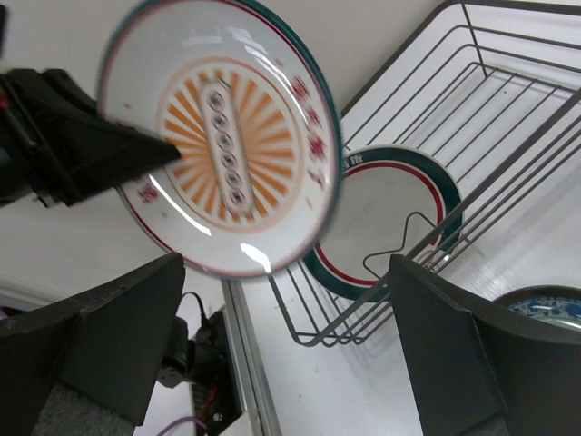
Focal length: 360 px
I'm trying to figure out if the point at <427, 56> or the point at <347, 103> is closer to the camera. Which? the point at <427, 56>
Less than 30 centimeters from the camera: is that where the point at <23, 249> is? Return a boolean. false
How far off is the point at <546, 43> from whoever took this picture? 45.2 centimeters
Please report the distance between the lens and the point at <472, 194>. 31.1 centimeters
Roughly how far is the point at <427, 56> from the point at <424, 156> in the actual scene? 33.6 centimeters
In the actual world, the point at <23, 249> is how far from the point at <347, 103>? 69.1 centimeters
From the camera, how far is the point at <216, 248>? 27.7 centimeters
Less than 20 centimeters from the camera: is that where the point at <424, 156> is? Return a boolean. false
